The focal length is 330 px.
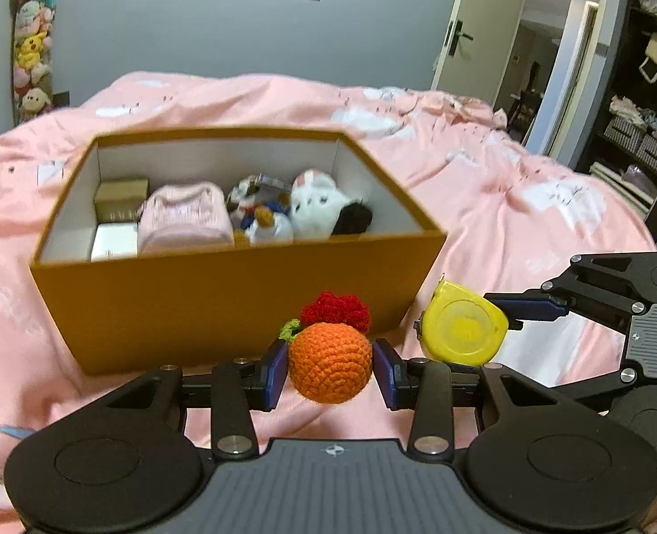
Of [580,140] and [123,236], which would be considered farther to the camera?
[580,140]

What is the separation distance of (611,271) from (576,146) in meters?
1.895

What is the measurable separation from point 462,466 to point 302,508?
3.2 cm

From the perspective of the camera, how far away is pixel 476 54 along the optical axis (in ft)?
5.141

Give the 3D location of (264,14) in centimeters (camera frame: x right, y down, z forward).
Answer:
(-31.6, -121.7, 125.8)

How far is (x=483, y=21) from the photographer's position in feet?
4.718

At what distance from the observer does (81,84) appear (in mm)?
1160

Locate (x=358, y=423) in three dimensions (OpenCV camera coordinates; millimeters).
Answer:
(21, 108, 214)

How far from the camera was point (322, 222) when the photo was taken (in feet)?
1.026

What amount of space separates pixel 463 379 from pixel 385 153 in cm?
53.5

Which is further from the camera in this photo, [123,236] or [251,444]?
[123,236]

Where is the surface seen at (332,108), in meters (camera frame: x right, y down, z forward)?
(0.006, -0.315, 0.615)

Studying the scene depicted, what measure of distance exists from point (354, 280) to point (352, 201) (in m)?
0.148

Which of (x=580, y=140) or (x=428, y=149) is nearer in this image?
(x=428, y=149)

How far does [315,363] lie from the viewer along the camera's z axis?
0.398ft

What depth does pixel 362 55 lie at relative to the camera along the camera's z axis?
1.496 meters

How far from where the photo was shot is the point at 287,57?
142.9 centimetres

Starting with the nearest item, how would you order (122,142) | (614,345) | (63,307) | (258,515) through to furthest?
1. (258,515)
2. (63,307)
3. (614,345)
4. (122,142)

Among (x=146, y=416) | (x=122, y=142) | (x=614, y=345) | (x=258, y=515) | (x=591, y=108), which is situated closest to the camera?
(x=258, y=515)

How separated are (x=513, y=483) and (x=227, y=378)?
0.256 feet

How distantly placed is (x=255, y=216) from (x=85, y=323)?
0.532ft

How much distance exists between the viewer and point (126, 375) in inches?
8.38

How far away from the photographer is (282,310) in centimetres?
22.1
